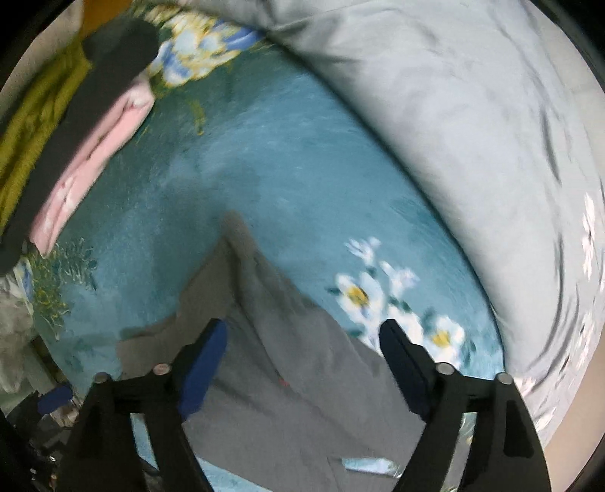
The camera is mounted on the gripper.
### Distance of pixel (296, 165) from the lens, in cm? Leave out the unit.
18.3

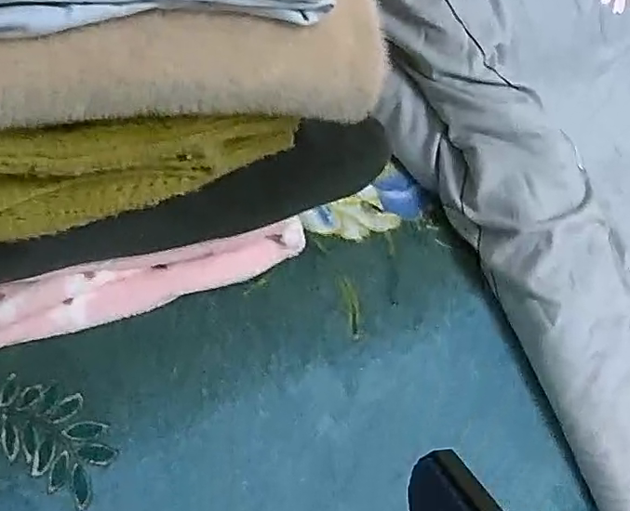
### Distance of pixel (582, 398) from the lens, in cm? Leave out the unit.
40.0

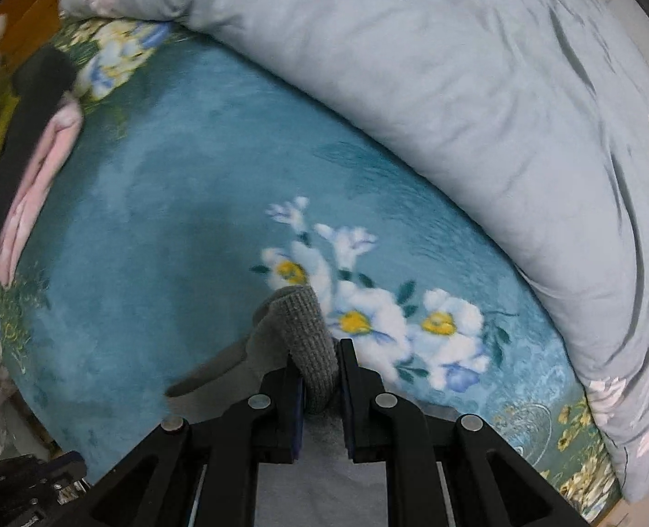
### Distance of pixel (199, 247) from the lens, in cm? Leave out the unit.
20.7

